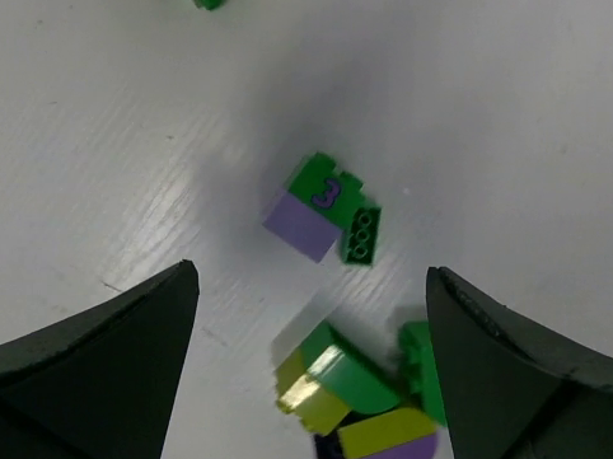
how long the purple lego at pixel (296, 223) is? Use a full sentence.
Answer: The object referred to as the purple lego at pixel (296, 223) is roughly 31 mm long.
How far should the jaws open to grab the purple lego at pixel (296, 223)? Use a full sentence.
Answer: From the image, the width of the purple lego at pixel (296, 223) is estimated at 18 mm.
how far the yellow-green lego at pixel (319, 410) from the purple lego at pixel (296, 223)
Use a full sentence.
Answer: The distance from the yellow-green lego at pixel (319, 410) to the purple lego at pixel (296, 223) is 93 mm.
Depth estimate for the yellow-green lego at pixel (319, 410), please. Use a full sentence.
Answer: In camera coordinates, the yellow-green lego at pixel (319, 410) has a depth of 241 mm.
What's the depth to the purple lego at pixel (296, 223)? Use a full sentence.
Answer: The depth of the purple lego at pixel (296, 223) is 225 mm.
